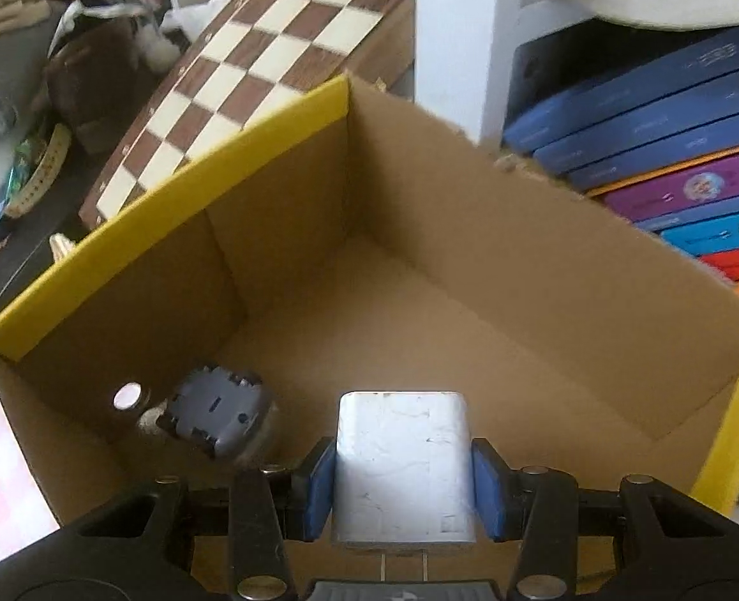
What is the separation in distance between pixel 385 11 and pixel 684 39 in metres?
0.160

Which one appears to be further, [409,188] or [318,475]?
[409,188]

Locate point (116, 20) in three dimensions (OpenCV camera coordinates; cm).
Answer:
(-19.8, -21.9, 28.4)

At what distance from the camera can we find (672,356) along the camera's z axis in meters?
0.180

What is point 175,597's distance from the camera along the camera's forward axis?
0.050 m

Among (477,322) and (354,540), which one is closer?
(354,540)

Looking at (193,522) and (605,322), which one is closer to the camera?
(193,522)

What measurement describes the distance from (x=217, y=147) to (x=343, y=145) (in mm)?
82

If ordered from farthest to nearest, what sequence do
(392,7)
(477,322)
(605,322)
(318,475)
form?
(477,322) > (392,7) > (605,322) > (318,475)

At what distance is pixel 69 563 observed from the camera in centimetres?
5.1

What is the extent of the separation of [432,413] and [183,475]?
0.551 feet

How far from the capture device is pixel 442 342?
27.0cm

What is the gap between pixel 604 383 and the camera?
0.229m

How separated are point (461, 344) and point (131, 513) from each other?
0.710 feet

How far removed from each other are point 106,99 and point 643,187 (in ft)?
1.205

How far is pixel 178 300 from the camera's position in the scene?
0.228 metres

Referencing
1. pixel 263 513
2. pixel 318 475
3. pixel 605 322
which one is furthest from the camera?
pixel 605 322

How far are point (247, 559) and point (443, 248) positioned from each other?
8.67 inches

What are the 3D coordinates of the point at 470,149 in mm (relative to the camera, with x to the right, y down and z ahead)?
(44, -67, 200)

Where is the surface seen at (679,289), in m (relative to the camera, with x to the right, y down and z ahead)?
(0.122, -0.007, 0.159)

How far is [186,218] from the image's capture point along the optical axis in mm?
204

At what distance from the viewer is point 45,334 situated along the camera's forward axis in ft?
0.560

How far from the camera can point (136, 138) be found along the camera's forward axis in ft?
0.955
